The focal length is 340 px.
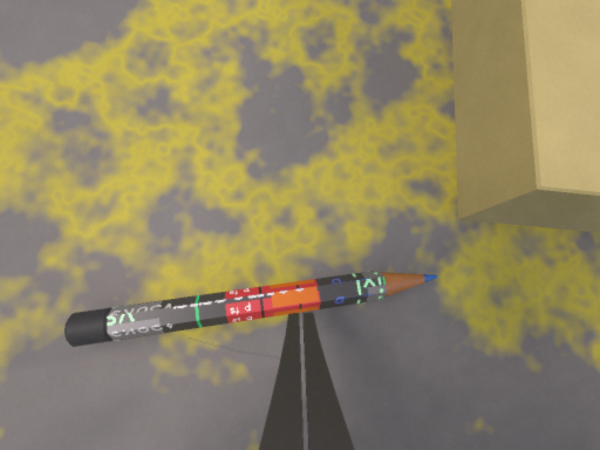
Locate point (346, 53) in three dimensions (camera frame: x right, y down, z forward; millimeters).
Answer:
(20, -76, 150)

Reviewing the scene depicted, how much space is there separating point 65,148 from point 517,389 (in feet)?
0.635

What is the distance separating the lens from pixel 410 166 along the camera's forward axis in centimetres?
14.2

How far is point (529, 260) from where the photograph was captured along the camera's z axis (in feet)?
0.457

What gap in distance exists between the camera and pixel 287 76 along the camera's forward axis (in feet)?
0.473

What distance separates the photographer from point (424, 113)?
14.8 cm

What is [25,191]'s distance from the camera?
12.3cm

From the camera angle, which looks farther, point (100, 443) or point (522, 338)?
point (522, 338)

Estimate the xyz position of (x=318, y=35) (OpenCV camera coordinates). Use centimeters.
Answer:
(0.8, -8.4, 15.0)

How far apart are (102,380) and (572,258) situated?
186 mm

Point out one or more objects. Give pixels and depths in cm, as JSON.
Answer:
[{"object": "pencil", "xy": [233, 306], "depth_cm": 11.3}]

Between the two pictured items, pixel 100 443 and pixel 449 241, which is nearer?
pixel 100 443

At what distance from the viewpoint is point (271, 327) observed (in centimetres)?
12.3

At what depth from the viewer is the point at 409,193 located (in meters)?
0.139

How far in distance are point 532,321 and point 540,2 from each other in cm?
11.4

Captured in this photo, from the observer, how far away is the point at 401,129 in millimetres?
145

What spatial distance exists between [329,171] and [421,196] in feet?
0.129
